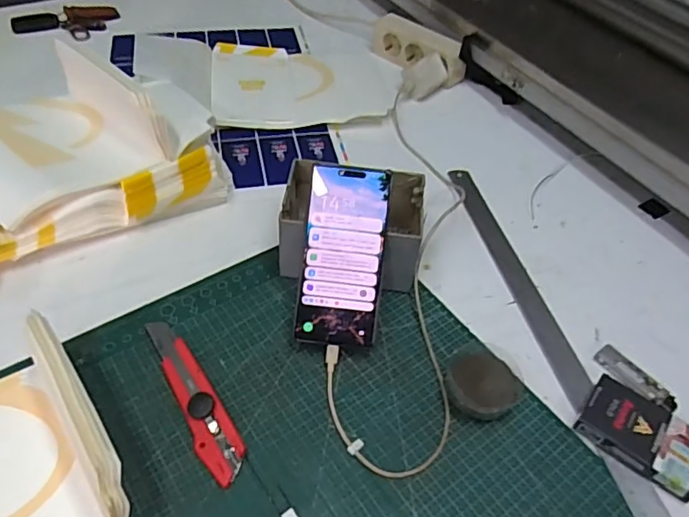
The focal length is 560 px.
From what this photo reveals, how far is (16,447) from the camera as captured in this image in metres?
0.435

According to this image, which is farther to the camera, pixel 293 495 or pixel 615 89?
pixel 615 89

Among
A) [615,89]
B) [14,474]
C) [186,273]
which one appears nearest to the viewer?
[14,474]

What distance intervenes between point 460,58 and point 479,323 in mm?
486

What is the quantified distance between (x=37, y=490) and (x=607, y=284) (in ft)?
1.885

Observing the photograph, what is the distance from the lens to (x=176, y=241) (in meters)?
0.611

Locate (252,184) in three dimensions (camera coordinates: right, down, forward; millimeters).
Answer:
(-113, -91, 688)

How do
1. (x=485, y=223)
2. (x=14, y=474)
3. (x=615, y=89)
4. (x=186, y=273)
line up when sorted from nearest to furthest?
1. (x=14, y=474)
2. (x=186, y=273)
3. (x=485, y=223)
4. (x=615, y=89)

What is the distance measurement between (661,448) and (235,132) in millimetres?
605

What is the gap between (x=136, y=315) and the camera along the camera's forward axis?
1.752 ft

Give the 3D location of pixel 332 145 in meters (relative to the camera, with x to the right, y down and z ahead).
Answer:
(-0.016, -0.153, 0.755)

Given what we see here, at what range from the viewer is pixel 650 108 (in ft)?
2.330

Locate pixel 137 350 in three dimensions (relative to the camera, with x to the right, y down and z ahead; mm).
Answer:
(-186, 83, 503)

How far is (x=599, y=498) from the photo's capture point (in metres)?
0.445

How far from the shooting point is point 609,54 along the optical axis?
0.775 metres

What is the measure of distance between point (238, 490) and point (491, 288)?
325mm

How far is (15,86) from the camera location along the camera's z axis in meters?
0.852

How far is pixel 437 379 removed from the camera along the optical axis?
509 mm

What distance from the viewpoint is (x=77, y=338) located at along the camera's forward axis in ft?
1.651

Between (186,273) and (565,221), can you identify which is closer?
(186,273)

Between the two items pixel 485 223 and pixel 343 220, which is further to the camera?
pixel 485 223

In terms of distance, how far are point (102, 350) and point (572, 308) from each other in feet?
1.530

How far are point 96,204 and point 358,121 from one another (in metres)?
0.373
